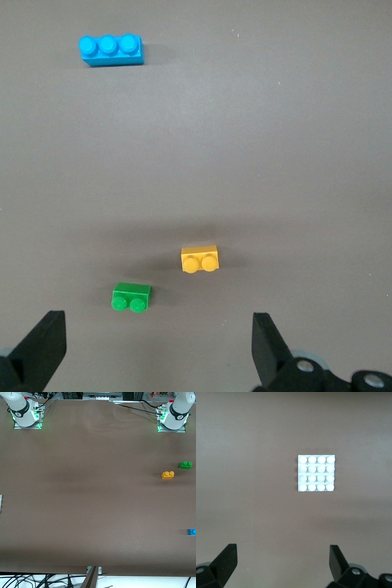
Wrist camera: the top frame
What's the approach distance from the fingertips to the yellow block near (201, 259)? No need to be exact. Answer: ~15 inches
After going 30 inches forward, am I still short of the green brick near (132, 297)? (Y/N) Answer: N
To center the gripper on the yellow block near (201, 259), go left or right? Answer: right
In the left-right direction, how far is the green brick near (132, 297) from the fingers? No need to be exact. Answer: 3 inches to the left
